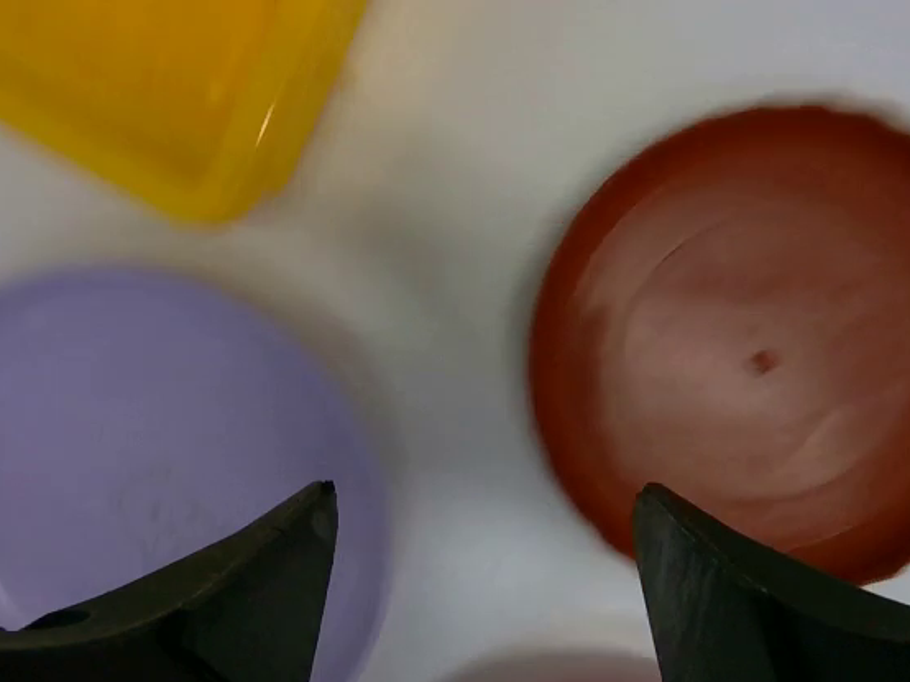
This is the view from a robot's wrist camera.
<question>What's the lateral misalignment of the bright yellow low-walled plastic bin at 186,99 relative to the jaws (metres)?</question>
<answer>Left: 0.111 metres</answer>
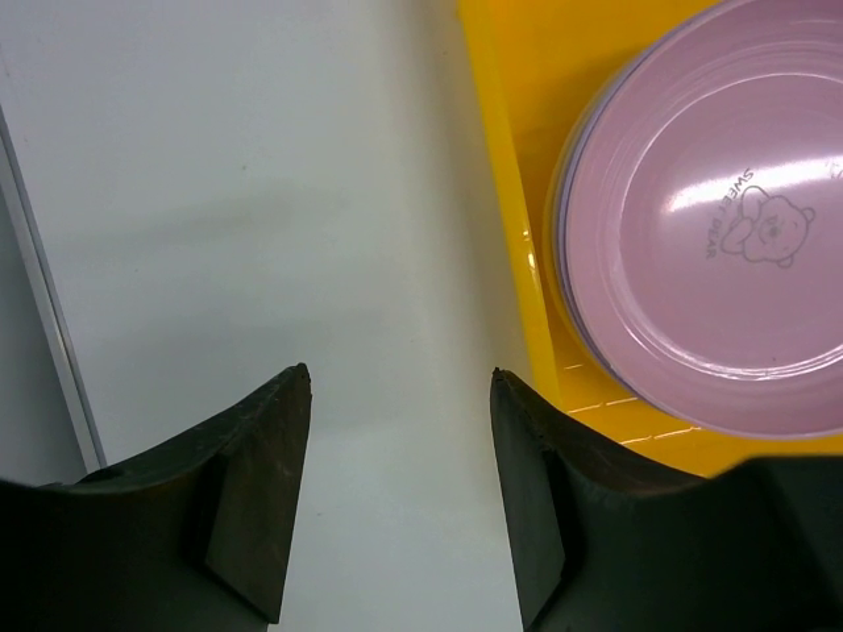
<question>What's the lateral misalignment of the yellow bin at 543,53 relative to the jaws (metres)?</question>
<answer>Right: 0.073 metres</answer>
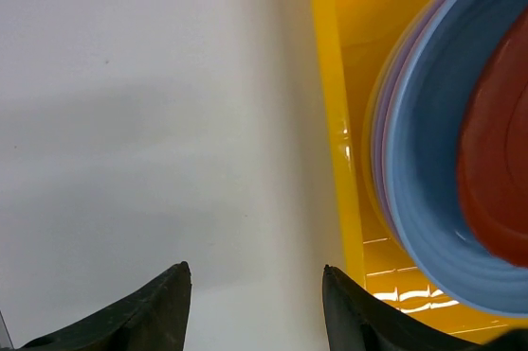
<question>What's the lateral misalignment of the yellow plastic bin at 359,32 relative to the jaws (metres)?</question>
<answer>Right: 0.064 metres</answer>
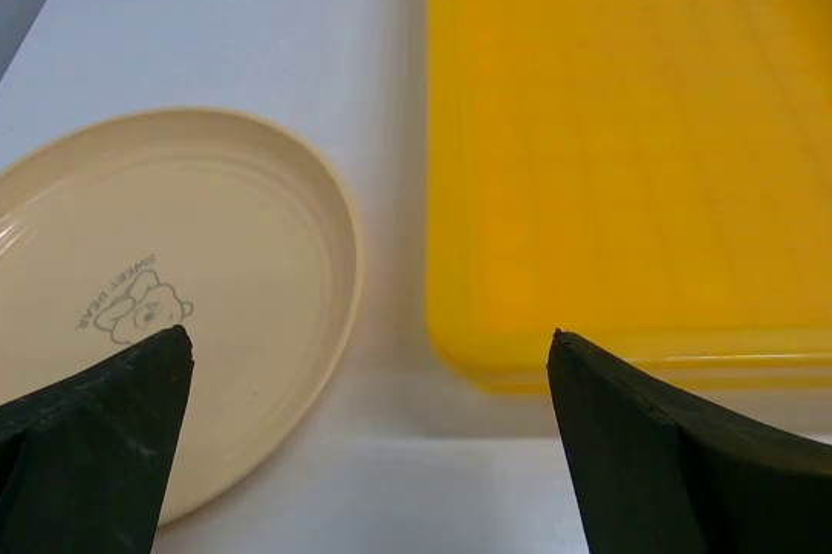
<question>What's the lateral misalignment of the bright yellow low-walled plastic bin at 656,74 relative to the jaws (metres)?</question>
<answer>Right: 0.147 metres</answer>
